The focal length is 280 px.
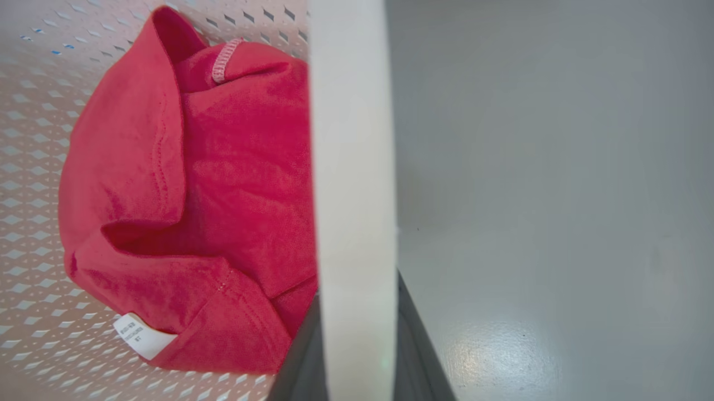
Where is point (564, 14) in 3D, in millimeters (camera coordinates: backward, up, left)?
(-194, 156, -154)

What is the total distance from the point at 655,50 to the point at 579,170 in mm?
97

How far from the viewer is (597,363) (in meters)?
0.18

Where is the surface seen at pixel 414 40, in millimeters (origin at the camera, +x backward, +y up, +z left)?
(-214, 144, -45)

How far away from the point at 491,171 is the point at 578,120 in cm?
6.8

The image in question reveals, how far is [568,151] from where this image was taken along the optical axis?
0.626ft

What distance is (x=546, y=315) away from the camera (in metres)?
0.19

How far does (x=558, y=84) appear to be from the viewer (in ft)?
0.64

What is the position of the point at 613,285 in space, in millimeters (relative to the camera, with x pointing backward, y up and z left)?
(-177, -42, -171)

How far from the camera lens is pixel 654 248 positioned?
0.561 feet

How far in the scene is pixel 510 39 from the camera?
0.675 feet

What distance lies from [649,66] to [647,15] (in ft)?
0.12

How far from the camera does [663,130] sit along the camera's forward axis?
0.17m

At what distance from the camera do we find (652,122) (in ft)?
0.57

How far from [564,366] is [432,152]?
0.578ft

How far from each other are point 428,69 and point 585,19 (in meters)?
0.12

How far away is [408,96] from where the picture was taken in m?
0.20

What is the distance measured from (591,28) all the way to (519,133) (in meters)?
0.09
